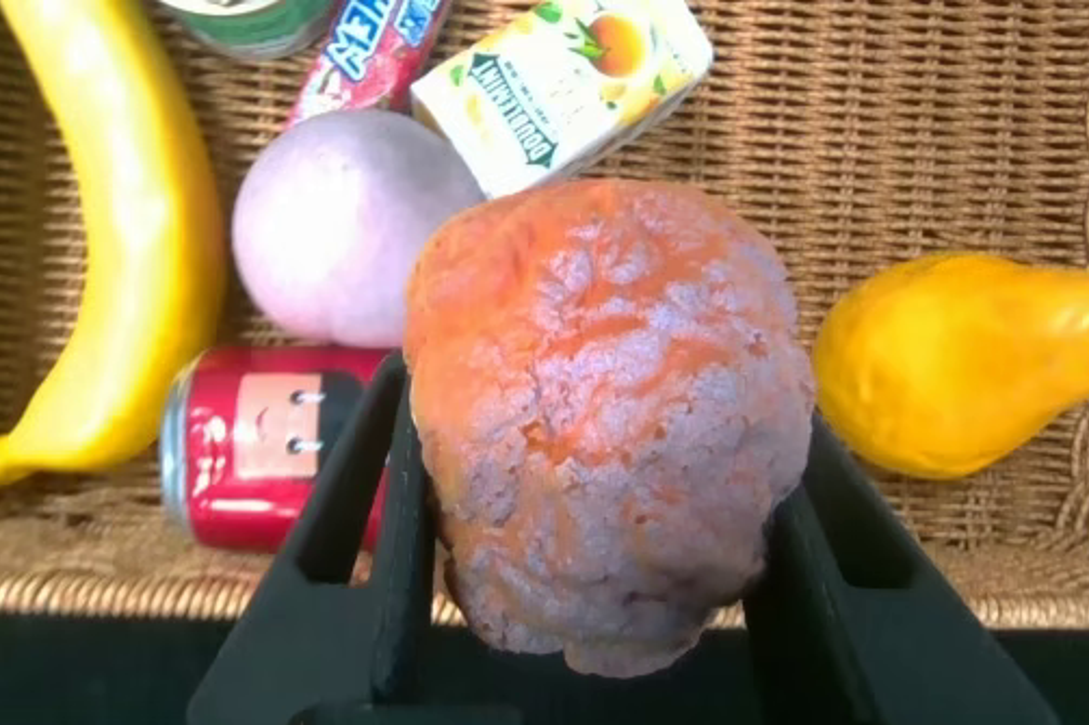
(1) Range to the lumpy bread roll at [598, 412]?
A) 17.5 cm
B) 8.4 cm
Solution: B) 8.4 cm
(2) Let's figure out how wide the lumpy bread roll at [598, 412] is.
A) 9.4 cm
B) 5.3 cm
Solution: B) 5.3 cm
